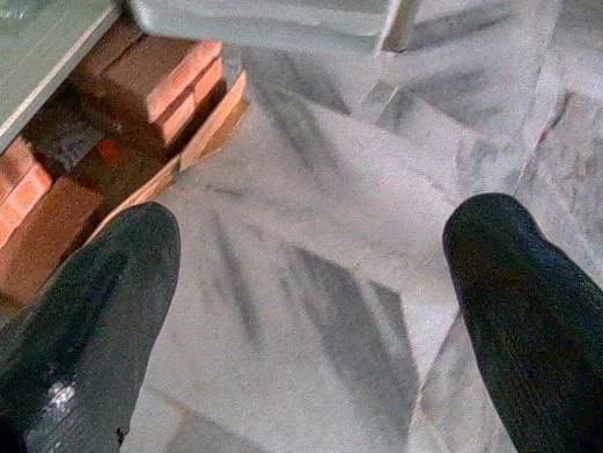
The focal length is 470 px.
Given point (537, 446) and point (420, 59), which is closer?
point (537, 446)

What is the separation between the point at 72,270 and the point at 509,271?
7.2 cm

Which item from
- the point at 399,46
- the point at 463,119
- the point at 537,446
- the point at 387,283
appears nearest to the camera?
the point at 537,446

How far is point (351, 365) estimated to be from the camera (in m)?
0.756

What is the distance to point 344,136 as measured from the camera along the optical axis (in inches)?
37.41

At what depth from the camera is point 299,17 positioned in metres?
0.609

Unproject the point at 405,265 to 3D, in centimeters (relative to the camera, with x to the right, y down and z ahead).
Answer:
(18.3, 7.0, 84.1)

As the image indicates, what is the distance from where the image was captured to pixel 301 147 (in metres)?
0.928

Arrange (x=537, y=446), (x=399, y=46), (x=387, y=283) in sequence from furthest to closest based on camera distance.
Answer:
(x=387, y=283) → (x=399, y=46) → (x=537, y=446)

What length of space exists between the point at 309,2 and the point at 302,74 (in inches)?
16.72

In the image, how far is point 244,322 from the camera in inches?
30.33

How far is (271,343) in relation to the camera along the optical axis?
76.0cm

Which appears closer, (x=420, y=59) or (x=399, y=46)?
(x=399, y=46)

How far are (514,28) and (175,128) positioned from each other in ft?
2.834

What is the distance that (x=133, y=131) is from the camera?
32.44 inches

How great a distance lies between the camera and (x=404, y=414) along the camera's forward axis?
2.400ft

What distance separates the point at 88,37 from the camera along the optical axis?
2.228 ft

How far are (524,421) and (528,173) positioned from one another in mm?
979

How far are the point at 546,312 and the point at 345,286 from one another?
750 millimetres

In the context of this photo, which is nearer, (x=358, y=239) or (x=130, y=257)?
(x=130, y=257)

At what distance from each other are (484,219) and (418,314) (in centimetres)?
74.4

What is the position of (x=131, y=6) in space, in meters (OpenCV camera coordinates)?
(-0.255, -0.330, 0.675)

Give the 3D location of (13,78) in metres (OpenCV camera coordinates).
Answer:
(-0.402, -0.206, 0.622)
